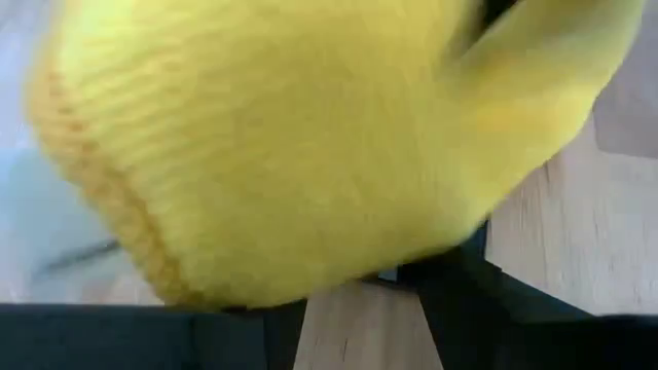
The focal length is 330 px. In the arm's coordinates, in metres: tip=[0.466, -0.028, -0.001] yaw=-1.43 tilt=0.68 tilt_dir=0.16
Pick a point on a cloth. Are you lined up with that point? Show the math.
Cloth: pixel (309, 144)
Going straight down, the gripper lands at: (362, 247)
Offset right in the image ≈ -0.013 m
Offset up in the image ≈ 0.013 m
Image right, in the arm's axes = (cos(yaw), sin(yaw)) = (cos(-1.43), sin(-1.43)) = (0.140, -0.990)
Image up, in the arm's axes = (-sin(yaw), cos(yaw)) = (0.990, 0.140)
Move = offset right * image right + offset up * image up = -0.013 * (0.140, -0.990) + 0.013 * (0.990, 0.140) = (0.011, 0.015) m
Target = tip + move = (0.466, -0.028) + (0.011, 0.015) = (0.477, -0.013) m
Distance to move = sqrt(0.011^2 + 0.015^2) = 0.019 m
Lined up (within 0.02 m)? 0.019 < 0.02, so yes
